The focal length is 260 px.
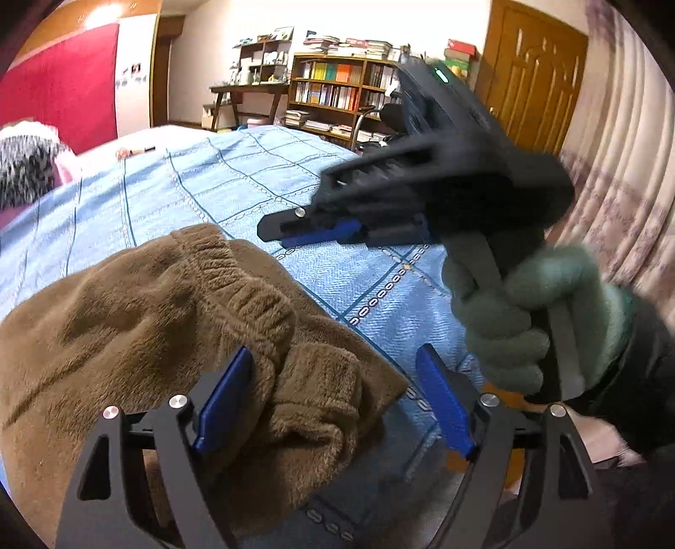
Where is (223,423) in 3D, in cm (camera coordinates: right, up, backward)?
(-3.9, -5.1, -7.5)

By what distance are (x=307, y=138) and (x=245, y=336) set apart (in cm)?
75.9

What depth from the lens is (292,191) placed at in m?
0.451

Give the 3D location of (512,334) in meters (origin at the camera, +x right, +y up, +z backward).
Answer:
(0.086, -0.027, -0.102)

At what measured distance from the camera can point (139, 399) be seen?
89 millimetres

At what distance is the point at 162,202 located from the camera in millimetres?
384

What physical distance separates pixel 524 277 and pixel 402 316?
0.162m

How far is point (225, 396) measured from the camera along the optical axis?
3.26 inches

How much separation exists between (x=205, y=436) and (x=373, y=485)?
0.437 feet

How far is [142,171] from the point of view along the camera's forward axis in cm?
44.5

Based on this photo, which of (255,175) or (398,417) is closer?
(398,417)

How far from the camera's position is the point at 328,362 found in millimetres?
126

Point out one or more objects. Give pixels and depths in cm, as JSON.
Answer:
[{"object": "pants", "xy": [139, 329], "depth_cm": 10.8}, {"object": "bed", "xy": [236, 177], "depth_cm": 47.8}, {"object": "bookshelf", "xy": [333, 93], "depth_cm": 194.3}]

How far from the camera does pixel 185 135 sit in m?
1.448

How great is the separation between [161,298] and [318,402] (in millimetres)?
102

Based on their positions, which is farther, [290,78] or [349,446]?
[290,78]

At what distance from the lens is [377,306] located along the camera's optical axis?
25.3 cm
